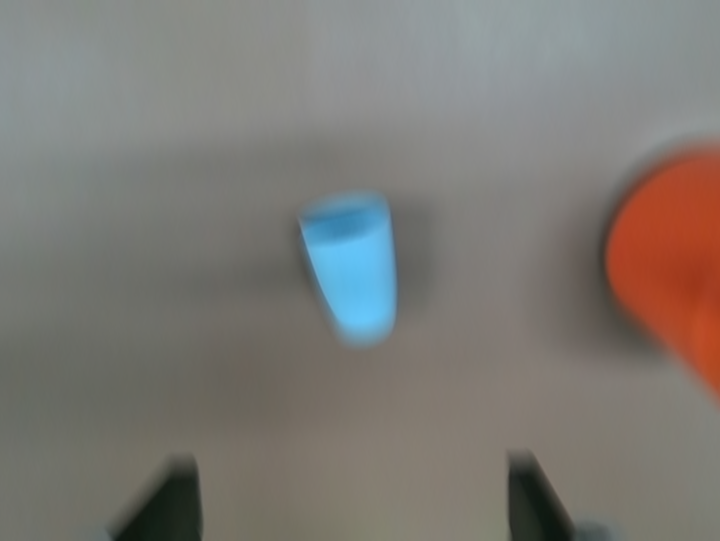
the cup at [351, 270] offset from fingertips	0.018 meters to the left / 0.035 meters up / 0.283 meters forward.
